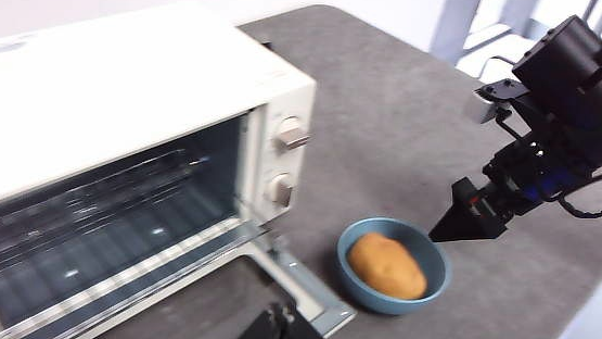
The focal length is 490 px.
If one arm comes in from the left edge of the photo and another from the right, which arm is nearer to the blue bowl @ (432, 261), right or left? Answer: Right
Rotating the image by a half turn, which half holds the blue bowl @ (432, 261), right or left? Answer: Left
